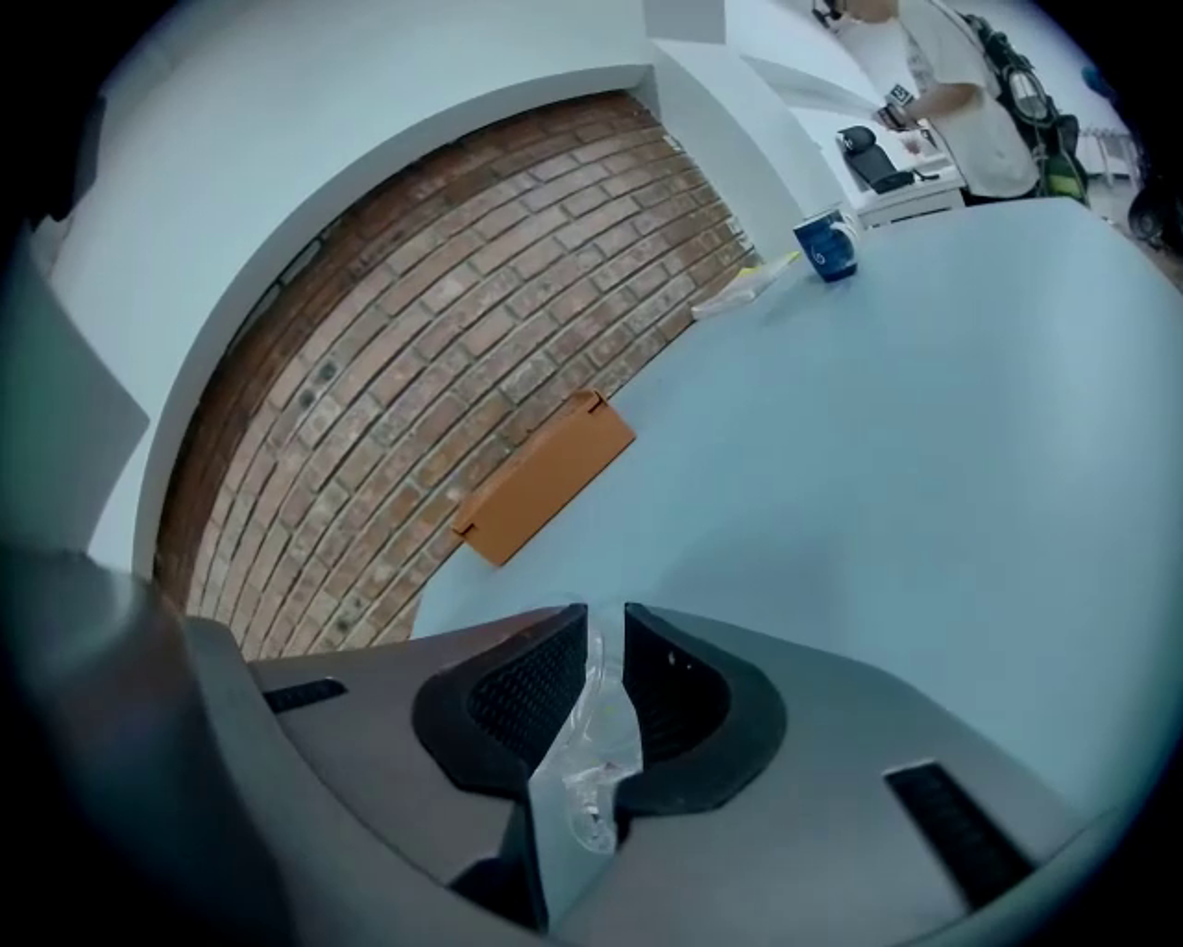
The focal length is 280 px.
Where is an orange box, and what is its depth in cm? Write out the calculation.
Position in the image: (564, 455)
Opposite edges: (471, 545), (612, 409)
Size in pixels = sqrt((612 - 471)**2 + (545 - 409)**2) = 196 px
True size ~ 23.7 cm
Distance from the camera = focal length * true size / size in pixels = 280 * 23.7 / 196 = 33.9 cm
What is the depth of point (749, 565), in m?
0.140
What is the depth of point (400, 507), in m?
0.490
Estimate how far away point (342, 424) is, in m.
0.422
